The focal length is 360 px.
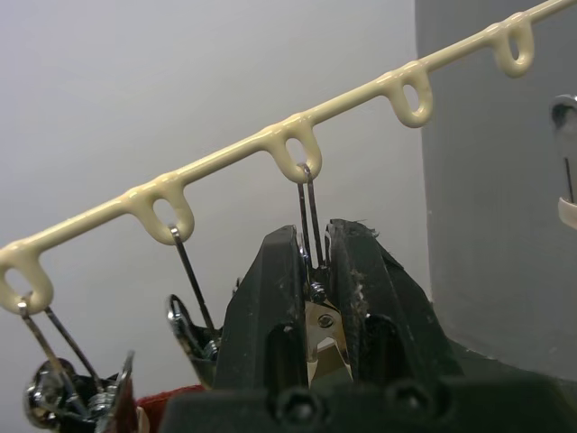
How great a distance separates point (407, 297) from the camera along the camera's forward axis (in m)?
0.071

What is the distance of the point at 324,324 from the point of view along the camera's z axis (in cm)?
9.8

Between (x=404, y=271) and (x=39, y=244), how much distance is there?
0.111 metres

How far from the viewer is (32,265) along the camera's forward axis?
0.384 ft

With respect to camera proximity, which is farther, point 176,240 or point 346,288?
point 176,240

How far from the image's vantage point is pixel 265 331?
0.213 feet

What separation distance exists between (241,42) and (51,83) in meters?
0.362

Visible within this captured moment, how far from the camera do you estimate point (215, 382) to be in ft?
0.199

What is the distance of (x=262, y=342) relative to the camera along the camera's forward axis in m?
0.063

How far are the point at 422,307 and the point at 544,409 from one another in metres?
0.025

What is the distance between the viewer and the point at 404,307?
0.069 m

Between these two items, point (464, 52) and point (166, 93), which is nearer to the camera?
point (464, 52)

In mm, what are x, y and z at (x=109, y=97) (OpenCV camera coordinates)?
(-352, -222, 682)

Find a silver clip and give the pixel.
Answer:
(311, 203)

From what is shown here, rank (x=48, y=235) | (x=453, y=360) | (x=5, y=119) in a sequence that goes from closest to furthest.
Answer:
(x=453, y=360) < (x=48, y=235) < (x=5, y=119)

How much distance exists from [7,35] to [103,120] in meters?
0.193

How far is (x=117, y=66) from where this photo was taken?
2.197ft

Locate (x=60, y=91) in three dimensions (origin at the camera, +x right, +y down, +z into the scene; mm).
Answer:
(-429, -224, 654)
